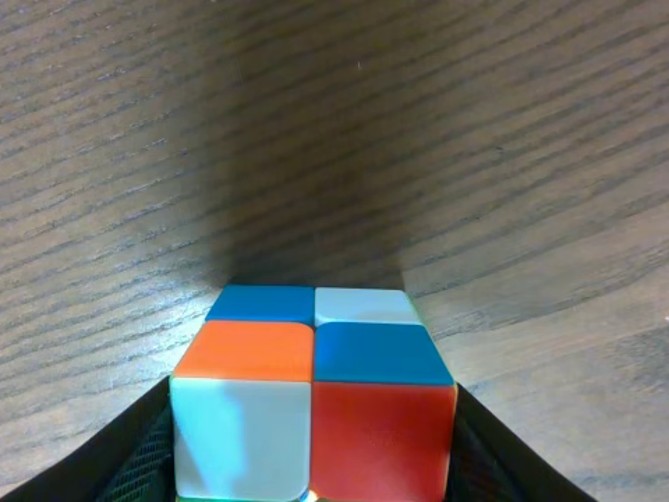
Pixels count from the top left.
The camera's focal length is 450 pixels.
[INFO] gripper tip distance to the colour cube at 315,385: 2.4 cm.
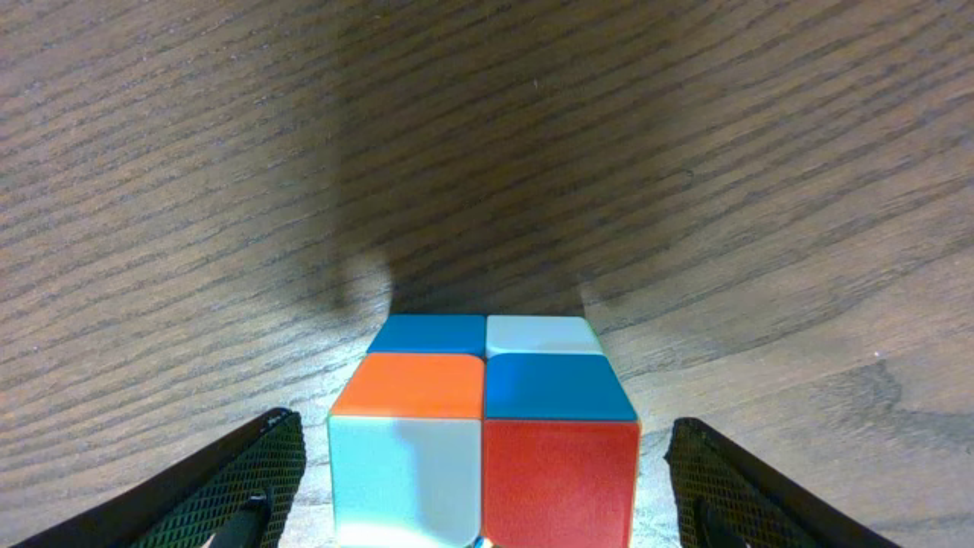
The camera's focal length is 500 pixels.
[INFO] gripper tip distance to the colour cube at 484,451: 2.1 cm.
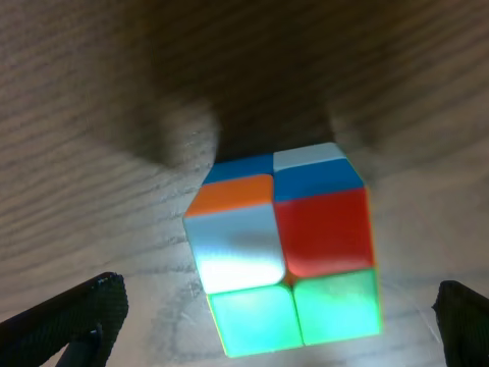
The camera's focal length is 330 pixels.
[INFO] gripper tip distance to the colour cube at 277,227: 2.4 cm.
